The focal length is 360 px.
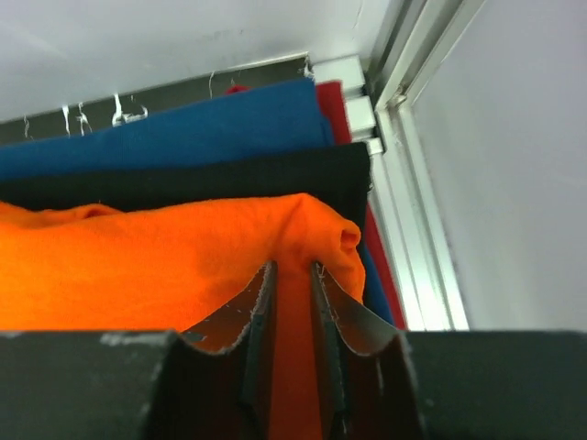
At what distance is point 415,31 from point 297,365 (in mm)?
169

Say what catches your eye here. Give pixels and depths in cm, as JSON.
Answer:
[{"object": "black shirt", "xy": [183, 179], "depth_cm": 15.9}, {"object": "orange shirt", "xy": [138, 247], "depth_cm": 13.8}]

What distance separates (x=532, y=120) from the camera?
14.3 centimetres

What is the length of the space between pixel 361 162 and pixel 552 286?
100 millimetres

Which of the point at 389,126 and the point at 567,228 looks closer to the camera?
the point at 567,228

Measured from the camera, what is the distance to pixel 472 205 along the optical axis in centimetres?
20.9

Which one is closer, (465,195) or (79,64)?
(79,64)

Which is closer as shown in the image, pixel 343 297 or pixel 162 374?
pixel 162 374

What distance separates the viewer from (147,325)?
142mm

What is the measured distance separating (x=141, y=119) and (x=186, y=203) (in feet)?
0.164

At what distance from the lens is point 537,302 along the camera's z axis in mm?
170

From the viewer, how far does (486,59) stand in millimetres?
161

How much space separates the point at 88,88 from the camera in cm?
21.1

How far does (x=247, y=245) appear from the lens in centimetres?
14.2

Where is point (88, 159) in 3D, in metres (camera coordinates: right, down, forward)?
(-0.098, -0.030, 0.166)

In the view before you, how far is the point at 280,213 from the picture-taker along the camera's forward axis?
143 millimetres

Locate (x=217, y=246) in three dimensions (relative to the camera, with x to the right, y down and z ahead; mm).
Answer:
(-31, 9, 141)

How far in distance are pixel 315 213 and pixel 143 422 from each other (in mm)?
109
